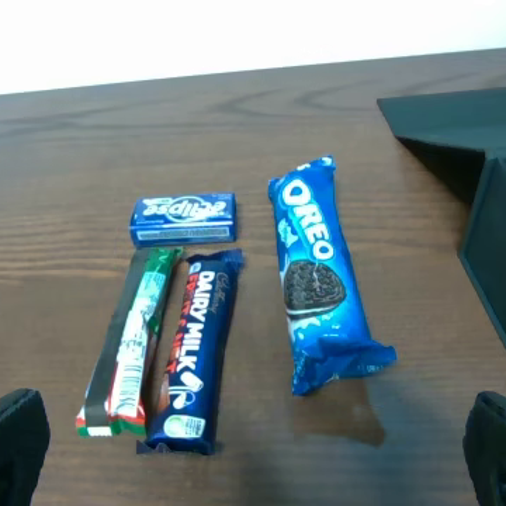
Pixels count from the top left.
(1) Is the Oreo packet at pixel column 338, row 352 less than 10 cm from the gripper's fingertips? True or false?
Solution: False.
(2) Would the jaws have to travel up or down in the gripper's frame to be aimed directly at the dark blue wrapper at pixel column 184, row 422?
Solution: Down.
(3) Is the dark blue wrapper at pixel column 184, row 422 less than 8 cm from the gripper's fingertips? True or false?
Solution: False.
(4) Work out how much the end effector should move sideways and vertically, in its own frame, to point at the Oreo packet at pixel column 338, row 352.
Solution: 4.3 cm right, then 7.3 cm down.
